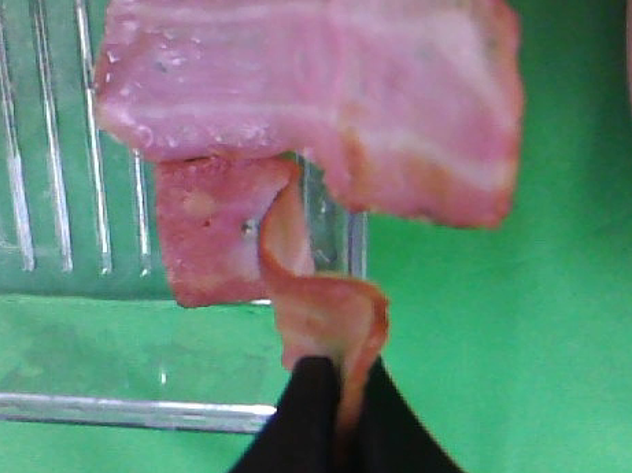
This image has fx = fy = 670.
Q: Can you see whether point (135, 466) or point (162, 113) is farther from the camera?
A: point (135, 466)
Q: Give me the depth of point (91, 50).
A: approx. 17.0cm
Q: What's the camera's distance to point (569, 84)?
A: approx. 16.2cm
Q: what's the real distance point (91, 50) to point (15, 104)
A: approx. 2.6cm
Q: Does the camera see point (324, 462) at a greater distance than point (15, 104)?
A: nope
